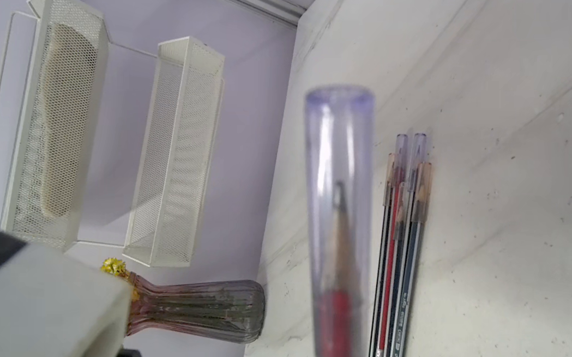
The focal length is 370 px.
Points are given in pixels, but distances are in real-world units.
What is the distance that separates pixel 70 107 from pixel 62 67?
0.047 metres

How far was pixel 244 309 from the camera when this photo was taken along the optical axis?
63.2cm

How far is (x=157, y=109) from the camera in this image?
0.676 m

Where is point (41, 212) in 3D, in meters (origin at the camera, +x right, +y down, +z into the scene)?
(-0.324, 0.047, 0.543)

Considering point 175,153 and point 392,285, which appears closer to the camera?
point 392,285

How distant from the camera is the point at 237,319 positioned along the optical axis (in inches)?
24.76

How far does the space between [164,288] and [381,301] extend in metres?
0.418

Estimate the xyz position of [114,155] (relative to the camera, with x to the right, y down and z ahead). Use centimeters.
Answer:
(-28.6, -3.1, 68.2)

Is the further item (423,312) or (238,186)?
(238,186)

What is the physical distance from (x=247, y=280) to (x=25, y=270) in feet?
2.038

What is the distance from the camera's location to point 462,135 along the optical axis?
26.2 cm

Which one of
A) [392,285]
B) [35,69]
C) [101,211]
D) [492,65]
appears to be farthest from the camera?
[101,211]

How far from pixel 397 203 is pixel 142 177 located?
0.502 metres

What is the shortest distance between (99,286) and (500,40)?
27.4 centimetres

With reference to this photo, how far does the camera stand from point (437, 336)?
243 millimetres

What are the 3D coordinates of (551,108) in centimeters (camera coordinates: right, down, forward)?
(15.4, -3.8, 19.8)

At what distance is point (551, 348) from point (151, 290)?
0.560 metres

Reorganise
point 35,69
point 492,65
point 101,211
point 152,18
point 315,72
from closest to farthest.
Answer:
point 492,65 < point 35,69 < point 315,72 < point 101,211 < point 152,18

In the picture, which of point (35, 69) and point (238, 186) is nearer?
point (35, 69)

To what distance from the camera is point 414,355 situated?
10.28 inches

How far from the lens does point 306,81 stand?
64.2 centimetres

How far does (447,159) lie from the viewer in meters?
0.271

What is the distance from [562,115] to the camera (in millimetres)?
191
